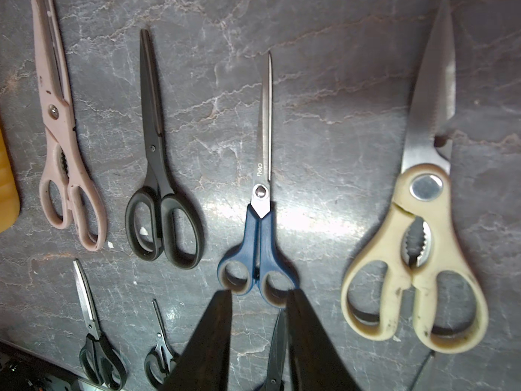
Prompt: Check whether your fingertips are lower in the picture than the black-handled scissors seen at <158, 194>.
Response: Yes.

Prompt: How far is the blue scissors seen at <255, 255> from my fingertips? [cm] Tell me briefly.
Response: roughly 10.1 cm

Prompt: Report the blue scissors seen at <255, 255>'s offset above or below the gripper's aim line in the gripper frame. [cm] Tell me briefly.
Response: Move the gripper 5.9 cm down.

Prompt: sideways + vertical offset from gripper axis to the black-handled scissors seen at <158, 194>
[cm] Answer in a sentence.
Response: Move the gripper 8.0 cm to the left and 2.6 cm down.

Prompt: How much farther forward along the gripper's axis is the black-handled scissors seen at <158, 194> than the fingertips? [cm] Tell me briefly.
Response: Estimated 11.0 cm.

